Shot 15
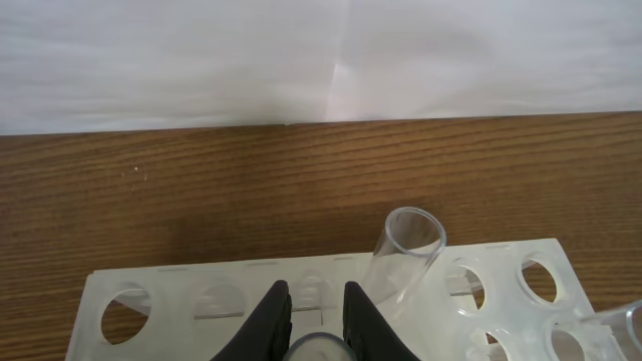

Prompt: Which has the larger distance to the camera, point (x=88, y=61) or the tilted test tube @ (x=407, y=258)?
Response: Point (x=88, y=61).

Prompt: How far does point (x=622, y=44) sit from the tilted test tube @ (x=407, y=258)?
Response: 27.5 centimetres.

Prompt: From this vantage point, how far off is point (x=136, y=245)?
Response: 21.2 centimetres.

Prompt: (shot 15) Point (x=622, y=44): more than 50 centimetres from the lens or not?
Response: No.

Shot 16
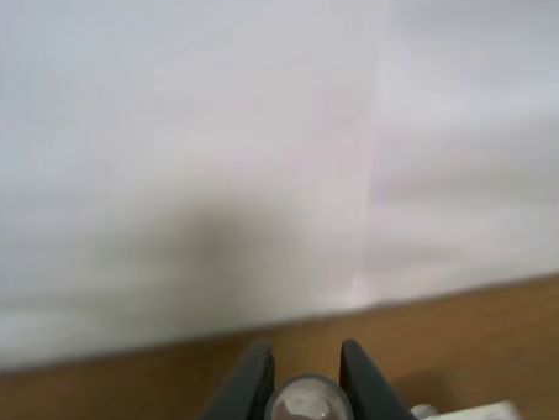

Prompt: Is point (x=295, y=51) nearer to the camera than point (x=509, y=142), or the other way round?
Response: Point (x=295, y=51).

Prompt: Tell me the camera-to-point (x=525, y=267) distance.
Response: 42.7 centimetres.

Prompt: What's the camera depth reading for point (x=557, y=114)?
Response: 28.5 centimetres.

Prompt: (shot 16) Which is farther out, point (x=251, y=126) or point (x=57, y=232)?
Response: Point (x=57, y=232).

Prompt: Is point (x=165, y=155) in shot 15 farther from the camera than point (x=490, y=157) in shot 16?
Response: No.

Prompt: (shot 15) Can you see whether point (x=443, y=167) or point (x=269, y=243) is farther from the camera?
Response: Point (x=443, y=167).

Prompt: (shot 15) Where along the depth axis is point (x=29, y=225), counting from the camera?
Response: 21.4 centimetres.

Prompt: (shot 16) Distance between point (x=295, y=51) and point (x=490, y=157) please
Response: 18.3 centimetres.

